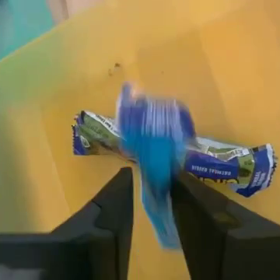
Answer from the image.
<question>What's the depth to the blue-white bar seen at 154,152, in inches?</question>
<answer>About 4.1 inches.</answer>
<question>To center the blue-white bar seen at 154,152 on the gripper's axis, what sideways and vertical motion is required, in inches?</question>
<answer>0.0 inches to the right; 0.5 inches up.</answer>
